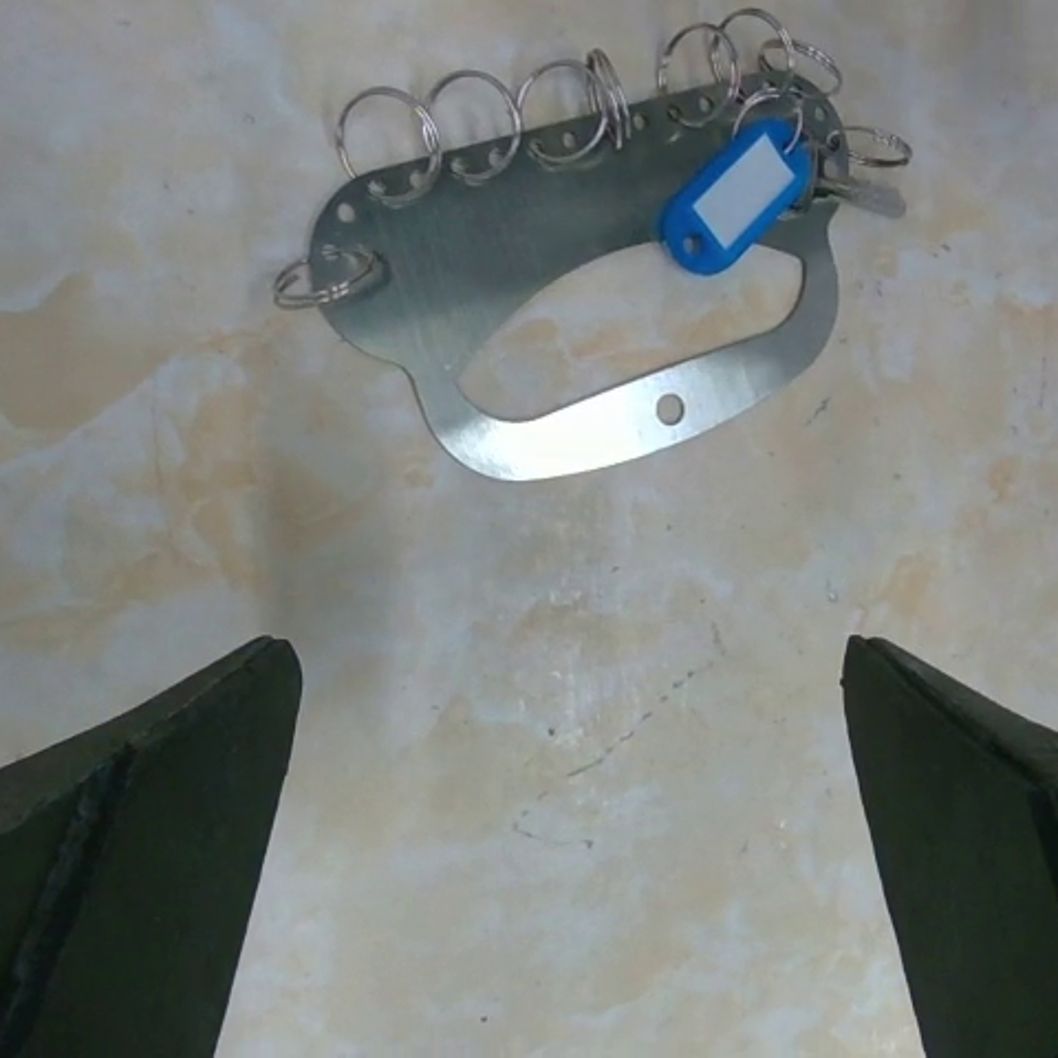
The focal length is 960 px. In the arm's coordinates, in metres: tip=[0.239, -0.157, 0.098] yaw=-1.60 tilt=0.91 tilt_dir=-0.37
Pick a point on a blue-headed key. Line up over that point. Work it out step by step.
Blue-headed key: at (750, 181)
Going straight down, the gripper lands at: (428, 599)
Offset right in the picture ≈ 0.082 m
Offset up in the picture ≈ 0.106 m
Picture right, in the arm's axes = (cos(yaw), sin(yaw)) = (cos(-1.60), sin(-1.60)) = (-0.029, -1.000)
Picture up, in the arm's axes = (-sin(yaw), cos(yaw)) = (1.000, -0.029)
Move = offset right × picture right + offset up × picture up = 0.082 × (-0.029, -1.000) + 0.106 × (1.000, -0.029) = (0.104, -0.085) m
Target = tip + move = (0.239, -0.157) + (0.104, -0.085) = (0.343, -0.242) m
Length of the move = √(0.104² + (-0.085)²) = 0.134 m
Lined up already (within 0.02 m)? 0.134 ≥ 0.02, so no
